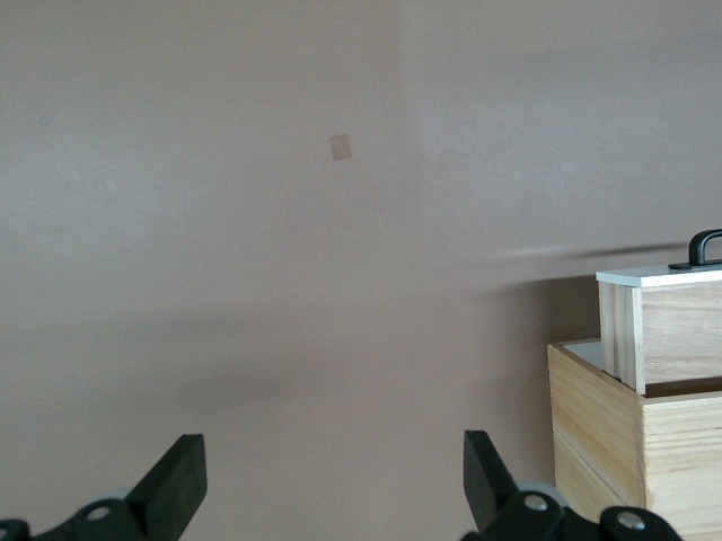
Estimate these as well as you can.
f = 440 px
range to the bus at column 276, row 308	not visible
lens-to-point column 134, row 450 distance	60 cm
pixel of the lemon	no lemon in view
